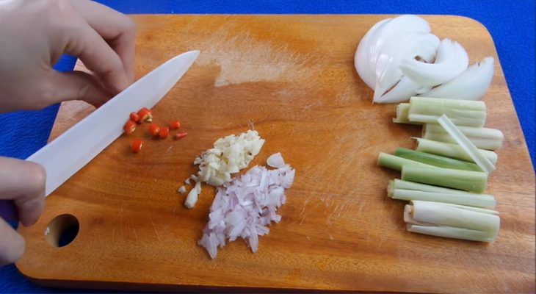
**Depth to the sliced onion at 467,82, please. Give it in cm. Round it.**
~43 cm

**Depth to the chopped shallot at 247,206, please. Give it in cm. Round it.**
~40 cm

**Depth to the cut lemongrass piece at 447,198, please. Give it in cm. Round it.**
~39 cm

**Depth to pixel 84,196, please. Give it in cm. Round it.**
~41 cm

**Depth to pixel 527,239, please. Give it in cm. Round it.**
~38 cm

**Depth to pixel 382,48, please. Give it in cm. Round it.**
~44 cm

